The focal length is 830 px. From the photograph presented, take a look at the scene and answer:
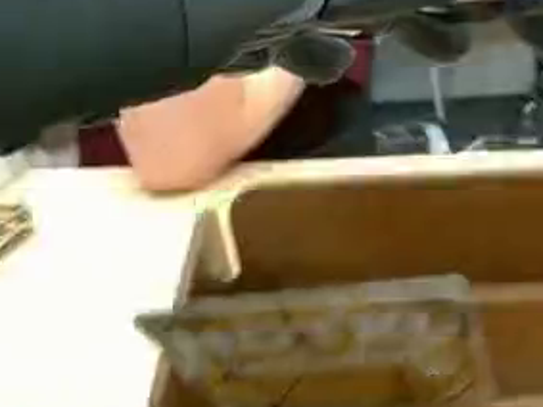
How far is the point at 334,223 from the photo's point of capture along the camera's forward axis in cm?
18.3

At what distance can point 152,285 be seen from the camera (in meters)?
0.456

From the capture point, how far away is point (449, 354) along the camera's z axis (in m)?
0.132

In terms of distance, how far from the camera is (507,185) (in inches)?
6.74
